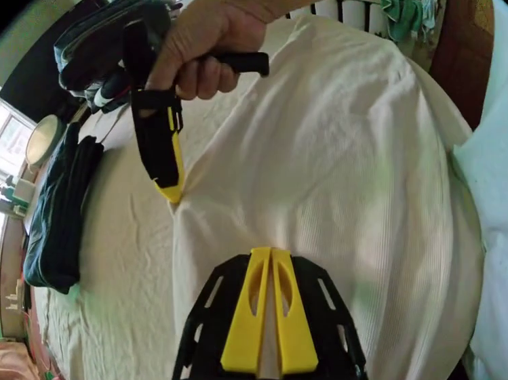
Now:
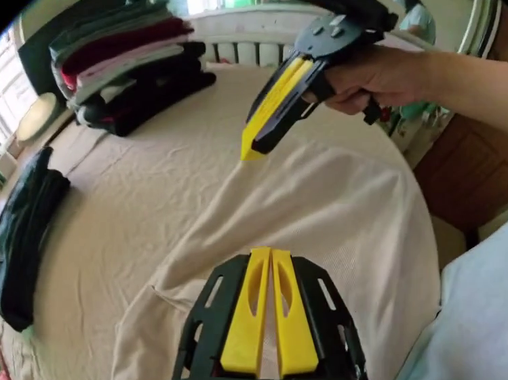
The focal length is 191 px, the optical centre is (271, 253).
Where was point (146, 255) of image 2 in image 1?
[203, 147]
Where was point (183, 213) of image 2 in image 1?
[230, 111]
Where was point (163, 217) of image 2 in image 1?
[212, 120]
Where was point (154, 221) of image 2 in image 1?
[204, 125]
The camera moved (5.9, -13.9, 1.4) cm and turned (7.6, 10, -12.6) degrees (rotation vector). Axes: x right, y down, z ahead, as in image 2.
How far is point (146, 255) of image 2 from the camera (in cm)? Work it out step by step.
Same point in image 1: (203, 147)
Lens distortion: too large to triangulate
Depth ≈ 21.8 cm
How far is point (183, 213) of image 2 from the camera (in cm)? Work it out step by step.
Same point in image 1: (230, 111)
Lens distortion: too large to triangulate
Depth ≈ 24.0 cm
